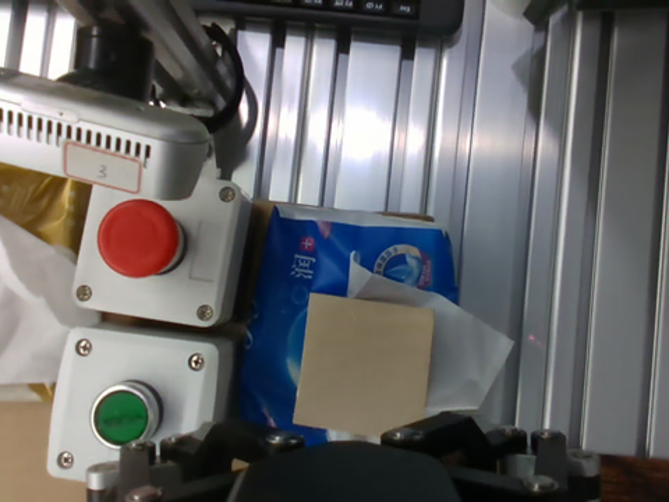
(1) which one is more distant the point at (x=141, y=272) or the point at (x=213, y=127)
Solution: The point at (x=213, y=127), I'd say.
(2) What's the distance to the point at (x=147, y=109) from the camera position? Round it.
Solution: Around 20 cm.
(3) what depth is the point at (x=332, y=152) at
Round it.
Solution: 38 cm from the camera.
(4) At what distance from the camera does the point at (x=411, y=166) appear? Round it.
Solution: Close to 38 cm.
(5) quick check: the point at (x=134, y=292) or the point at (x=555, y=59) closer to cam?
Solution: Pretty sure it's the point at (x=134, y=292).
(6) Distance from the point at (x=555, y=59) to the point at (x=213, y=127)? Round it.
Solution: Somewhere around 21 cm.
